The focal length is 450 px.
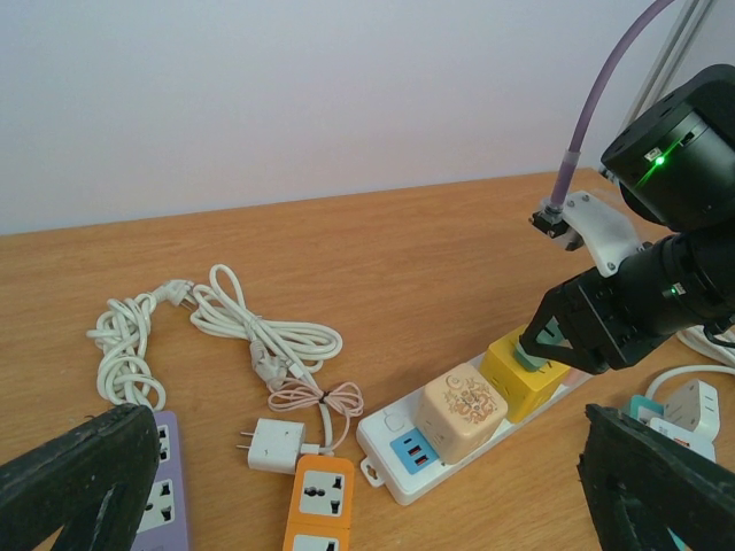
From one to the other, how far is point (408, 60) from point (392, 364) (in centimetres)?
41.5

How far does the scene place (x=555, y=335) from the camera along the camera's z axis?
1.109 feet

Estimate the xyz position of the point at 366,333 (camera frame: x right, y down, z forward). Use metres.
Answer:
(0.004, 0.072, 0.528)

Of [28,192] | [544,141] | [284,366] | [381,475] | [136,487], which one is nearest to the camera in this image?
[136,487]

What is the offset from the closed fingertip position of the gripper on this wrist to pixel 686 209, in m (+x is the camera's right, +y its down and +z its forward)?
(0.170, -0.067, 0.140)

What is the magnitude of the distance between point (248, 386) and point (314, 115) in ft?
1.25

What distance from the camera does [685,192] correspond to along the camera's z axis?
230 millimetres

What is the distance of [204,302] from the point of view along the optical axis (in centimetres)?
50.0

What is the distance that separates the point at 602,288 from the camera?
0.997ft

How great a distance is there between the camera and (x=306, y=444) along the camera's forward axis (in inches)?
15.84

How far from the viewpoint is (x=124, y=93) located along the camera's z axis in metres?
0.53

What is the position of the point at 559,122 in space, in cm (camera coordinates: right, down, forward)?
(35.0, -26.8, 79.8)

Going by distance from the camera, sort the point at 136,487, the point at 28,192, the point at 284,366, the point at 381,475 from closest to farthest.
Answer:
the point at 136,487
the point at 381,475
the point at 284,366
the point at 28,192

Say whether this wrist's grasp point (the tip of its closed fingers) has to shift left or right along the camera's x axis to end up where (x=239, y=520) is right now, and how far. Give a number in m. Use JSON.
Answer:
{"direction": "left", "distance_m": 0.103}

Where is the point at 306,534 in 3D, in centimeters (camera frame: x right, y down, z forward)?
(-4.4, 19.9, 33.8)

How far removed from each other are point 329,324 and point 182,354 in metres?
0.17

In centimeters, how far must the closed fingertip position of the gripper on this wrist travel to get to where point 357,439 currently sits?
34.6

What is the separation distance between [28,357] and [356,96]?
50.5 centimetres

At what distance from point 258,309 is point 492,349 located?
274 millimetres

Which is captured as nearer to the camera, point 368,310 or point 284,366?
point 284,366

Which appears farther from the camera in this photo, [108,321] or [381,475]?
[108,321]

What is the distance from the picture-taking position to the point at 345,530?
34.3 cm

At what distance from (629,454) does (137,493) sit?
91 millimetres

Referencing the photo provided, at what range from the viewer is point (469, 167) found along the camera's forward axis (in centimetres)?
79.7

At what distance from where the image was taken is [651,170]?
0.768 ft

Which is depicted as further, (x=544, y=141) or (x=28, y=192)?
(x=544, y=141)

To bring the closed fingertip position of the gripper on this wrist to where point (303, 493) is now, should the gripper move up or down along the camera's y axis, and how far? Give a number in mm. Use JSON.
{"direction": "down", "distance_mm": 144}
